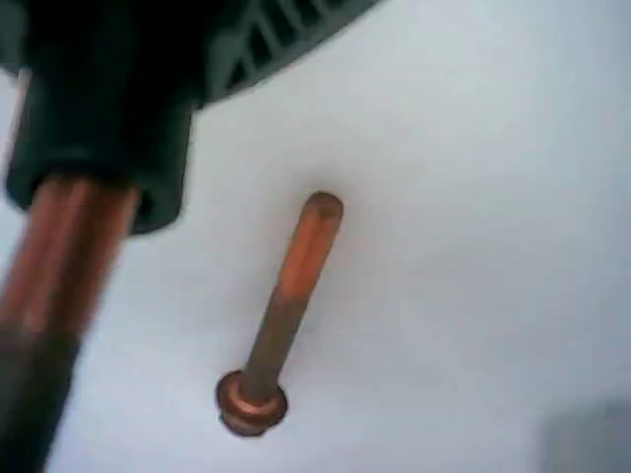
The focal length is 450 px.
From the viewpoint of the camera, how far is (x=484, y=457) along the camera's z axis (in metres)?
0.29

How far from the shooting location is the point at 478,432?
291 mm

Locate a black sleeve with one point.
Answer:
[98, 138]

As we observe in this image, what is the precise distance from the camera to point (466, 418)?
0.29m

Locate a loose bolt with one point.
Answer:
[282, 305]

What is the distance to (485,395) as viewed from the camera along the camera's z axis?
0.955 ft
